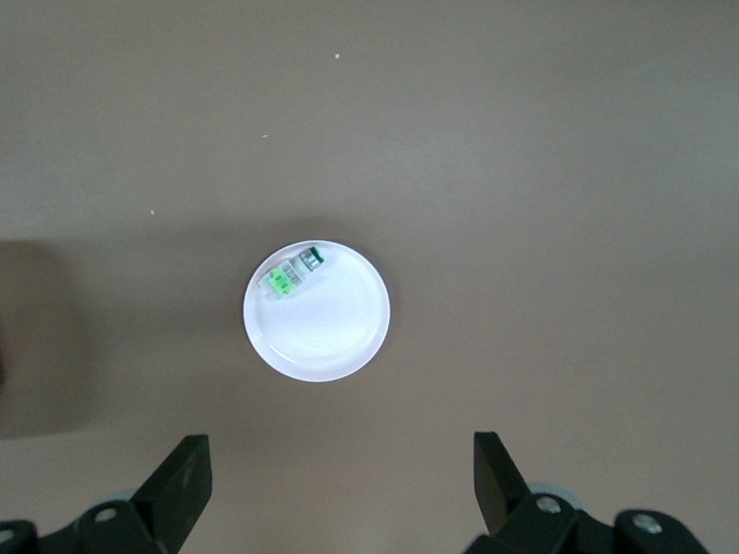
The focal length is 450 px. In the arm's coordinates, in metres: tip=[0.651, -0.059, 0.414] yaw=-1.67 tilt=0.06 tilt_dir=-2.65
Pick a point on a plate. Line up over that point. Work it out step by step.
Plate: pixel (319, 334)
Spot straight below the gripper: (348, 271)
Offset right in the image ≈ -0.039 m
Offset up in the image ≈ -0.082 m
Image right, in the arm's axes = (cos(yaw), sin(yaw)) = (cos(-1.67), sin(-1.67)) = (-0.099, -0.995)
Image up, in the arm's axes = (-sin(yaw), cos(yaw)) = (0.995, -0.099)
Move = offset right · image right + offset up · image up = -0.039 · (-0.099, -0.995) + (-0.082) · (0.995, -0.099) = (-0.078, 0.047) m
Goal = tip + move = (0.651, -0.059) + (-0.078, 0.047) = (0.573, -0.012) m
Distance to move = √((-0.078)² + 0.047²) = 0.091 m
Lined up before moving (within 0.02 m)? 0.091 ≥ 0.02, so no
